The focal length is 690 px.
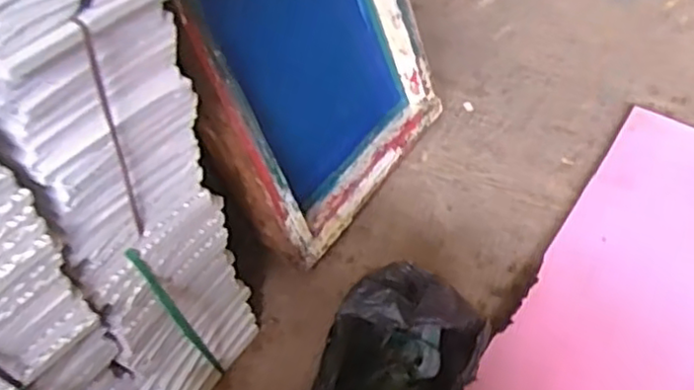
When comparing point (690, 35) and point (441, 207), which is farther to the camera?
point (690, 35)

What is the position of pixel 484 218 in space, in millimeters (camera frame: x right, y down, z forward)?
(187, 32, 928)

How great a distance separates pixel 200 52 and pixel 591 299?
1.723 ft

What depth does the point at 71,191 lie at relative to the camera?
0.555 metres

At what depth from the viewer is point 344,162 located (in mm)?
958

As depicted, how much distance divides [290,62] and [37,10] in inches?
16.38

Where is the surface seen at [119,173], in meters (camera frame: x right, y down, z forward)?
(-0.185, -0.019, 0.589)

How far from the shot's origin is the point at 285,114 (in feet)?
2.823

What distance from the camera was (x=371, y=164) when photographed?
956 mm

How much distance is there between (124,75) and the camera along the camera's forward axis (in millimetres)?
558

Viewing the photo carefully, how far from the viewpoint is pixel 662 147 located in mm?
960

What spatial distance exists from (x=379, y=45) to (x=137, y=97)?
0.473 m

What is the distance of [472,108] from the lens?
1.074 m

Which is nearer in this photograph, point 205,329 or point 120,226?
point 120,226

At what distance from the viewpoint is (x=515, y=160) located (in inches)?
39.18

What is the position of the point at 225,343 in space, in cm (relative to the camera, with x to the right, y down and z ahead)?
(-13.5, 16.7, 80.7)

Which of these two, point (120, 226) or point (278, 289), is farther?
point (278, 289)

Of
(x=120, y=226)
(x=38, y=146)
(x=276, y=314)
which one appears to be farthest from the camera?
(x=276, y=314)

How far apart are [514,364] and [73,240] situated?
18.51 inches

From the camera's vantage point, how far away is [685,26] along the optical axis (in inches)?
45.12

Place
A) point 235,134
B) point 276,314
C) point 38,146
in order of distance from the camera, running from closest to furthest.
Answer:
point 38,146, point 235,134, point 276,314

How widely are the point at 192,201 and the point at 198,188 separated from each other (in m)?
0.014

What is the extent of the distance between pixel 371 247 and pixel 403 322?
24.7 centimetres
